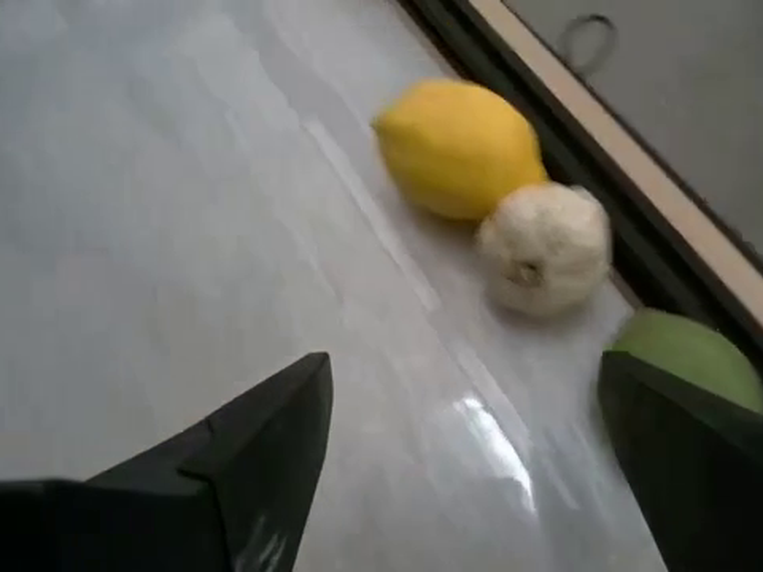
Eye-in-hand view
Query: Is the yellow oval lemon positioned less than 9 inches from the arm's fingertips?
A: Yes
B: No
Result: A
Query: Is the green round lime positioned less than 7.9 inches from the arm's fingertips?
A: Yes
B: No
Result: A
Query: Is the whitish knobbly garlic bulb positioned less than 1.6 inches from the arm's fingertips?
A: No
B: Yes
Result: A
